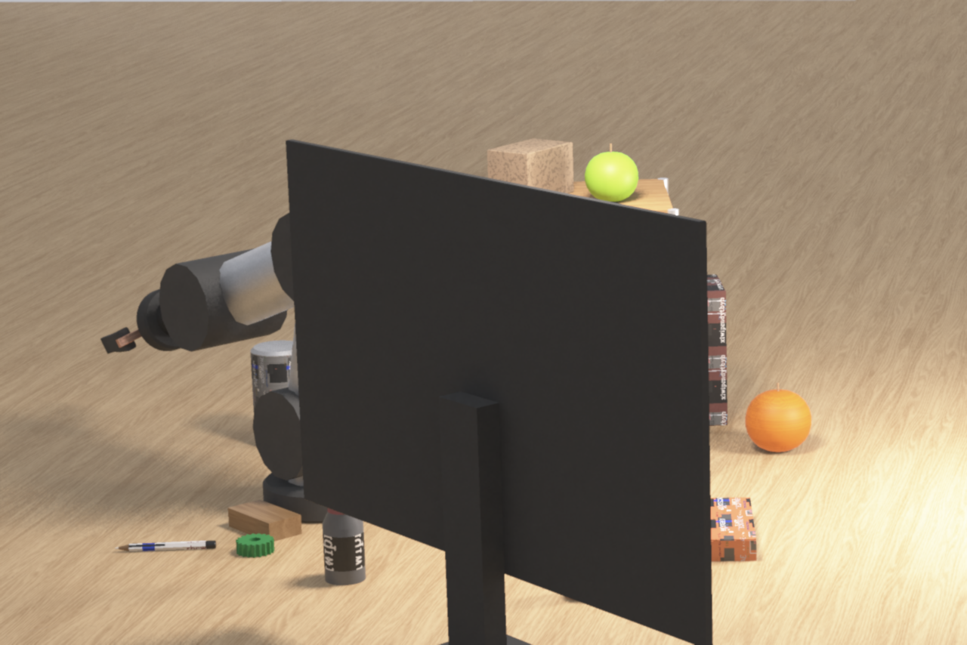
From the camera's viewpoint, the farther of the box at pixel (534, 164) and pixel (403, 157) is pixel (403, 157).
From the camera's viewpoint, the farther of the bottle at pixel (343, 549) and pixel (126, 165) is pixel (126, 165).
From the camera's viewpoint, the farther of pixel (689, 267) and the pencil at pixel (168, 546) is the pencil at pixel (168, 546).
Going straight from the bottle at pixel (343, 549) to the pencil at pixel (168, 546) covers 0.24 m.
